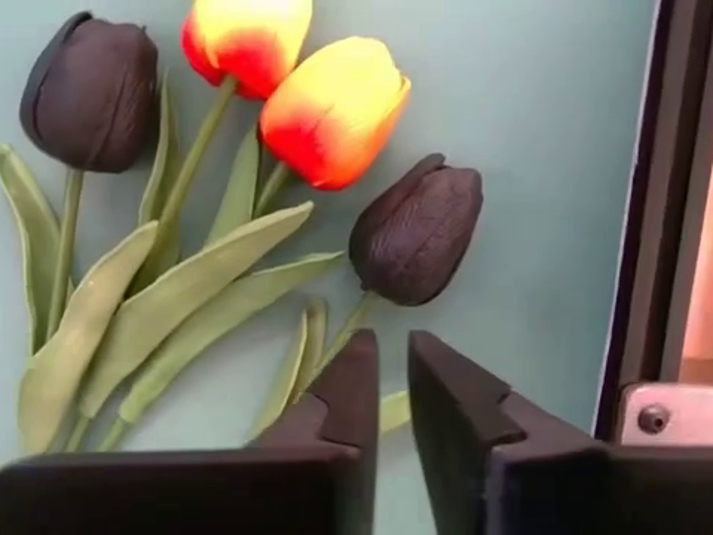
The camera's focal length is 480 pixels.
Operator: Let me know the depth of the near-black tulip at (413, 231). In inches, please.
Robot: approximately 6 in
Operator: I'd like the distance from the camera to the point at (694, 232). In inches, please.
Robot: approximately 6 in
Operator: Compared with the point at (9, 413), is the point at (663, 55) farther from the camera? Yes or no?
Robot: no
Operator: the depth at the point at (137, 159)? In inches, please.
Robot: approximately 6 in
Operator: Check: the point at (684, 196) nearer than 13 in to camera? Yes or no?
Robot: yes
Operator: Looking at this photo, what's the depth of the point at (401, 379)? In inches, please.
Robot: approximately 6 in
